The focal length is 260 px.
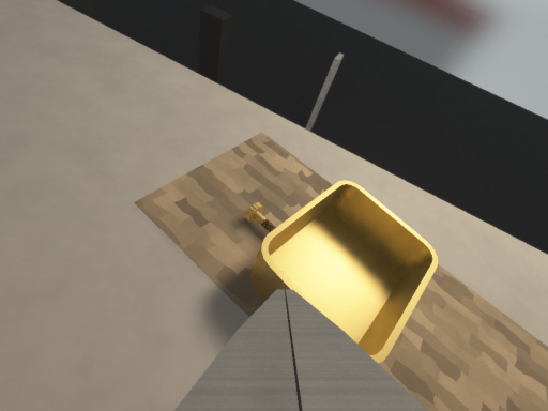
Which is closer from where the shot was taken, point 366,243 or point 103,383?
point 103,383

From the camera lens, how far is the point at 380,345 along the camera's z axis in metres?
0.241

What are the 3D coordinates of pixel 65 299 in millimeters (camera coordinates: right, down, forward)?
(-203, 91, 254)

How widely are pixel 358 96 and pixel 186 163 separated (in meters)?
2.605

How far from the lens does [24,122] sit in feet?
1.199

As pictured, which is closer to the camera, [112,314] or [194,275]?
[112,314]

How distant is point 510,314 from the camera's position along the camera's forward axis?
14.85 inches

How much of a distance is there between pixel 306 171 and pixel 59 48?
512 mm

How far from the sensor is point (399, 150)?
219.2 cm

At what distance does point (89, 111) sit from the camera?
0.408m

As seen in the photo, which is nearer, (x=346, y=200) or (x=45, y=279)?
(x=45, y=279)

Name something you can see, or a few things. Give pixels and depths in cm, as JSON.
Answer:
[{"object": "bolt", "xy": [257, 215], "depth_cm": 34.5}, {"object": "bin", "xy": [349, 264], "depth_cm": 35.4}]

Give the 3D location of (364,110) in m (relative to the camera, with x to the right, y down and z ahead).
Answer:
(0.852, -0.892, 2.451)

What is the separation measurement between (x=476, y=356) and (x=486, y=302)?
3.60 inches

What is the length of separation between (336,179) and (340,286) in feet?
0.647

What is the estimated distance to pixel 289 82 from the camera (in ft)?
7.910

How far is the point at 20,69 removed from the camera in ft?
1.399

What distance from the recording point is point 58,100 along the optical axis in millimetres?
406
